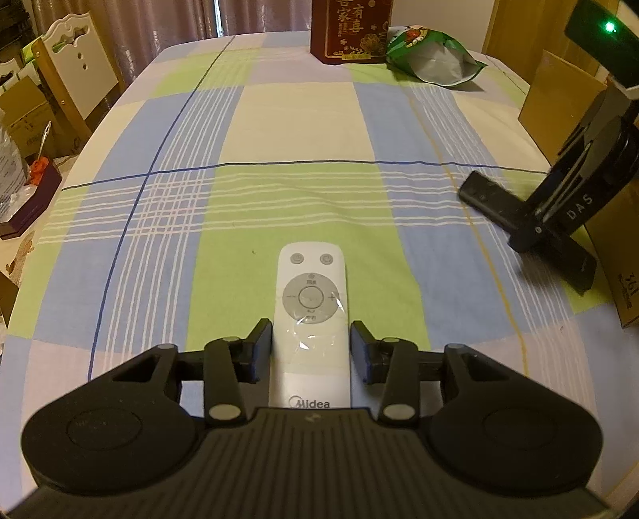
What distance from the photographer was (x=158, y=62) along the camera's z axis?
405 millimetres

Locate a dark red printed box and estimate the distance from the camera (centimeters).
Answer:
(352, 31), 32.8 centimeters

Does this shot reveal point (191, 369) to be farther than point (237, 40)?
No

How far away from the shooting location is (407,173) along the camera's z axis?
0.240 metres

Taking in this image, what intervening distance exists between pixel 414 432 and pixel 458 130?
326mm

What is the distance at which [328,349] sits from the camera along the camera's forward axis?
0.461ft

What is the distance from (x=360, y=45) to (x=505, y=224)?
326mm

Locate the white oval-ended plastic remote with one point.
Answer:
(310, 331)

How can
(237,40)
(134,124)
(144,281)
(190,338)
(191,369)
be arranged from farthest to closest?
(237,40) > (134,124) > (144,281) > (190,338) > (191,369)

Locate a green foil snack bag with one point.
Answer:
[431,60]

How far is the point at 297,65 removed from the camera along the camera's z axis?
14.41 inches

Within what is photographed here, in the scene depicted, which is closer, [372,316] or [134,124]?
[372,316]

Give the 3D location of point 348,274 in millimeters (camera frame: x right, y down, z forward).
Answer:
(22, 12, 183)

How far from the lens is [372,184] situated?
23.1 cm

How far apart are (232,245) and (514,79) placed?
2.098 feet

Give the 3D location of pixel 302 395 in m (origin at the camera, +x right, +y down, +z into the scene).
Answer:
(-0.005, 0.066, 0.128)

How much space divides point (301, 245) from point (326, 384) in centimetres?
8.7

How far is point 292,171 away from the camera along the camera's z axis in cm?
23.7

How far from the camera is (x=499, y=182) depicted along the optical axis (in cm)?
24.1

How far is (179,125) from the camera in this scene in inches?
10.99
